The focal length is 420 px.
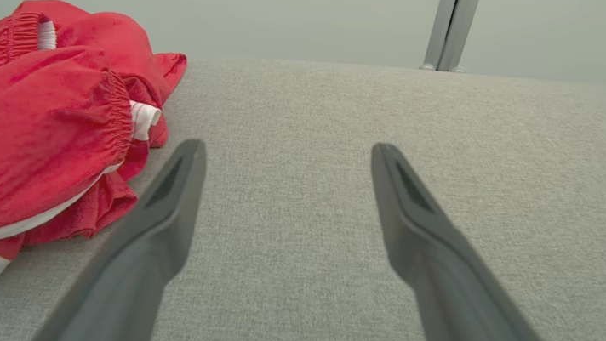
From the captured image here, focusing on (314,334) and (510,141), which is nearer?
(314,334)

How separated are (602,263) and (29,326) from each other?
34.3 centimetres

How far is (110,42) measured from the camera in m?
0.289

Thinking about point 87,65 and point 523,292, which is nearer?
point 87,65

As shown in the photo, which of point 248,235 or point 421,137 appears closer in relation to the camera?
point 248,235

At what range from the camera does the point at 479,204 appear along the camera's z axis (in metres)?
0.311

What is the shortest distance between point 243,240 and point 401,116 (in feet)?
0.695

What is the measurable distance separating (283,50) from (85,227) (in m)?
0.710

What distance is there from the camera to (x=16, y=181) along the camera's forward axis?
0.613 ft

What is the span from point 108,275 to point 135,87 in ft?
0.790

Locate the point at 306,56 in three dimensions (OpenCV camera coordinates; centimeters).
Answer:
(0.8, -24.5, 88.1)

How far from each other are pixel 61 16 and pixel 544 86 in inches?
20.22

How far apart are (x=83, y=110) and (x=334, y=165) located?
0.614ft

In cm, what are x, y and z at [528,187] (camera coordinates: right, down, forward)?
(17.2, 1.3, 33.1)

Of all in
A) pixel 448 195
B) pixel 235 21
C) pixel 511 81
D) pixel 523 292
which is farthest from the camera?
pixel 235 21

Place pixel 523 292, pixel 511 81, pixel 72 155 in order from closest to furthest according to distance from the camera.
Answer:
1. pixel 72 155
2. pixel 523 292
3. pixel 511 81

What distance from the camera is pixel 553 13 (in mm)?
830

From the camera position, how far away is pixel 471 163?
349 millimetres

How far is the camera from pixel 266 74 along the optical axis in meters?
0.468

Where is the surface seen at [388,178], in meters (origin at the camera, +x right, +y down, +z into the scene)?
(0.019, 0.002, 0.094)

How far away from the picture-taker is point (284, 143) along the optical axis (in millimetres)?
349

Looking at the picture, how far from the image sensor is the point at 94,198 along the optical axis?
0.239 metres

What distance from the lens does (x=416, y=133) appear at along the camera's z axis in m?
0.378
